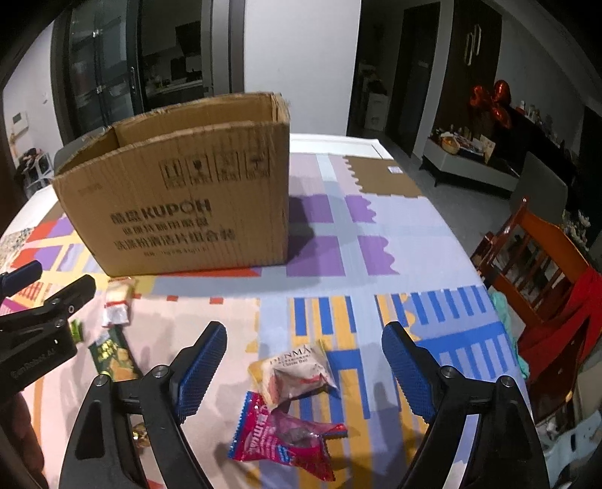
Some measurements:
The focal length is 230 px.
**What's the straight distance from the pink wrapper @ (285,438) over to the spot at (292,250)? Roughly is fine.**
~193 mm

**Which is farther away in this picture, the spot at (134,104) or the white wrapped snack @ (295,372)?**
The spot at (134,104)

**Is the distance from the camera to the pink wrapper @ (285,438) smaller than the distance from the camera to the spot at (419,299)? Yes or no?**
Yes

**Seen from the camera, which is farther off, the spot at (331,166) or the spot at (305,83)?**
The spot at (305,83)

